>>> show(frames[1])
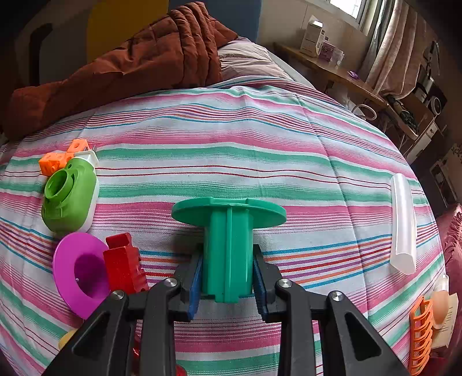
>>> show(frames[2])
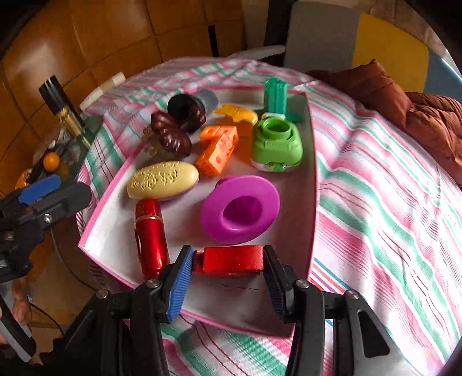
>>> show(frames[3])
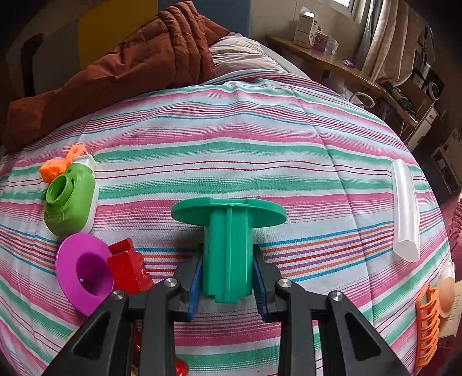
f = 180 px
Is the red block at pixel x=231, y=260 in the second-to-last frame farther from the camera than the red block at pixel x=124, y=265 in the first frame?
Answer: yes
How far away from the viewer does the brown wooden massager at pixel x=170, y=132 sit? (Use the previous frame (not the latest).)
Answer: approximately 157 mm
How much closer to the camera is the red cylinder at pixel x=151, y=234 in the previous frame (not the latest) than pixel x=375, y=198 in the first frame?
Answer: 41 mm
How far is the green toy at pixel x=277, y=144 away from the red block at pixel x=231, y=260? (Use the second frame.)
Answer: approximately 103 mm
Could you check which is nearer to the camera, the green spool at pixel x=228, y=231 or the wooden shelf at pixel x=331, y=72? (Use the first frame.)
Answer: the green spool
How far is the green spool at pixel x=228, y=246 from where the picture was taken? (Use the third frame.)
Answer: approximately 92 mm
